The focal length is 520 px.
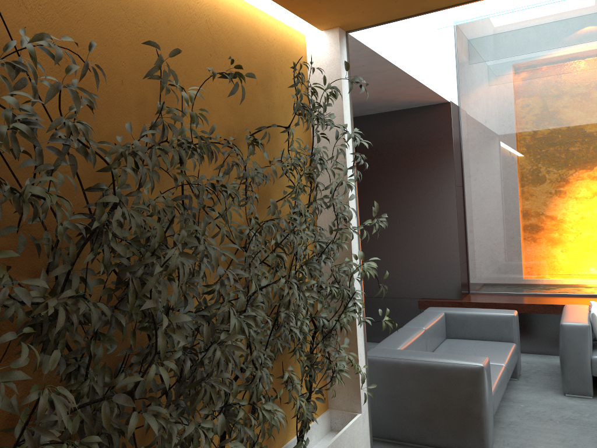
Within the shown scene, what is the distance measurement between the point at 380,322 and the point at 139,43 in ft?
17.5

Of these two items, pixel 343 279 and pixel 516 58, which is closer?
pixel 343 279

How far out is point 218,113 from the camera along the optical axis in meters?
2.67

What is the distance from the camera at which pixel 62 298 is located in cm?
148

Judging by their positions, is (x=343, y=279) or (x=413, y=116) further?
(x=413, y=116)

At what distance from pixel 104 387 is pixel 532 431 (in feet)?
11.5

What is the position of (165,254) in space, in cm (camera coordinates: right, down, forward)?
(-48, 11, 188)

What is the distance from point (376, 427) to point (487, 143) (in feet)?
13.2

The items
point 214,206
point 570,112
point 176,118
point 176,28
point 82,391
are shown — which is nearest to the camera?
point 82,391

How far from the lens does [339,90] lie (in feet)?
10.5

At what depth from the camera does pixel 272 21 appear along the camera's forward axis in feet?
10.5

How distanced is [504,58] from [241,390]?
5.62 meters

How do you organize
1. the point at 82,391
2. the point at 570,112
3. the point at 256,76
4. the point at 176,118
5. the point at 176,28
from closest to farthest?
the point at 82,391 → the point at 176,118 → the point at 176,28 → the point at 256,76 → the point at 570,112

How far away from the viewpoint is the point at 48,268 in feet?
5.22

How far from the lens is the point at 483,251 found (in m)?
6.58

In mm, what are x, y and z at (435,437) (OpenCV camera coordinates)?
(987, 1536, 3717)

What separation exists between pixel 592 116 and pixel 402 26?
2.78 m

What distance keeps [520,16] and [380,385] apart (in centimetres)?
485

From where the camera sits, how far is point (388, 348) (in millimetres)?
4130

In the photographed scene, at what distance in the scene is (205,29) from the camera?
8.56ft

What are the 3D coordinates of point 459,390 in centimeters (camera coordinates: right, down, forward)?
(112, 116, 361)

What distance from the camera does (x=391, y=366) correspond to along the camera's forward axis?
3857 millimetres

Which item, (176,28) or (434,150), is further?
(434,150)
